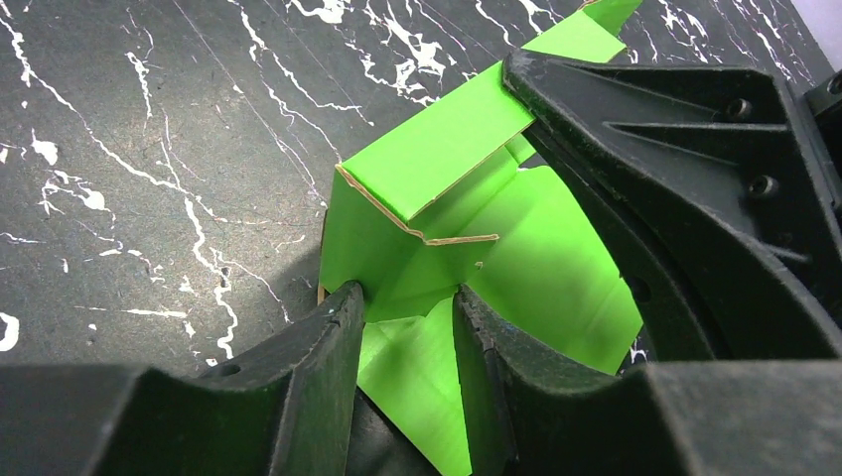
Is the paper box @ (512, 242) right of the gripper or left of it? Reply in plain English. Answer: right
